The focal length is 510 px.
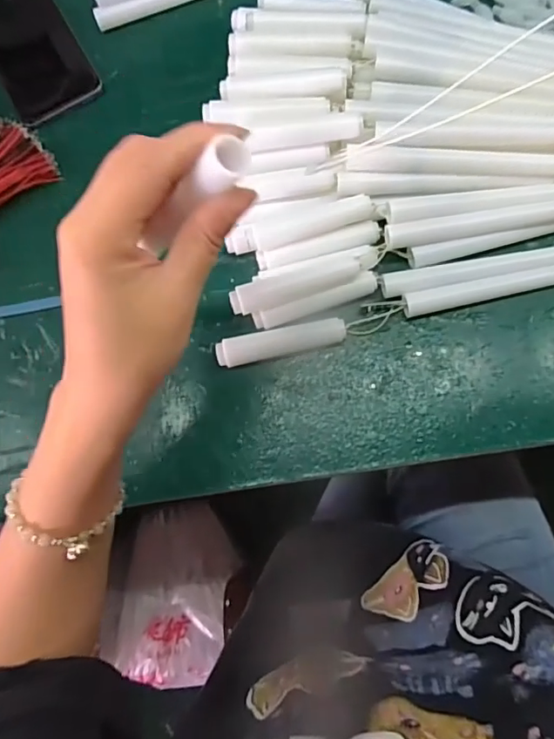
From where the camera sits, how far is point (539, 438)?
33.5cm

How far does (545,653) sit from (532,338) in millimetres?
189

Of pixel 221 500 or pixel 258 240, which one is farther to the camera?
pixel 221 500

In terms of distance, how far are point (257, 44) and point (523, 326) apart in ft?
0.90

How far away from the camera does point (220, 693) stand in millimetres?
345

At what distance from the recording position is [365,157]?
34.1 cm

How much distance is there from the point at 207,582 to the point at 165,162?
925 millimetres

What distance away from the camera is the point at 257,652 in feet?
1.29

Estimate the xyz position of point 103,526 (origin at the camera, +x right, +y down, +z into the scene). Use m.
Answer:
(-0.091, 0.082, 0.273)

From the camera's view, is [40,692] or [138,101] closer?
[40,692]

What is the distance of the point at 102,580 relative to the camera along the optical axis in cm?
30.5

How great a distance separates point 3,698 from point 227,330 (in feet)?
0.80

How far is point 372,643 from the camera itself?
1.181ft

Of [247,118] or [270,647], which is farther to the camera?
[270,647]

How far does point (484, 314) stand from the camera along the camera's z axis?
354 millimetres

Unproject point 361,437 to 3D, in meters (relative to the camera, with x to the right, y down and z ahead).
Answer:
(0.057, 0.045, 0.346)

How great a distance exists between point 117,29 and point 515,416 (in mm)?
446

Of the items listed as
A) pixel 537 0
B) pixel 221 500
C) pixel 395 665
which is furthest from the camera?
pixel 221 500

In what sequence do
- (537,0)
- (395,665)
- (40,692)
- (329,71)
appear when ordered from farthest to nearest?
(537,0) → (329,71) → (395,665) → (40,692)

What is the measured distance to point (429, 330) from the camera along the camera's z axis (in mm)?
357

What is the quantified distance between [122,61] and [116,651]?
94.7 cm

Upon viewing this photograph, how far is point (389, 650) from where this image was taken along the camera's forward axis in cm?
34.3

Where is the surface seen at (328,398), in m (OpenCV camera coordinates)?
(0.036, 0.019, 0.354)
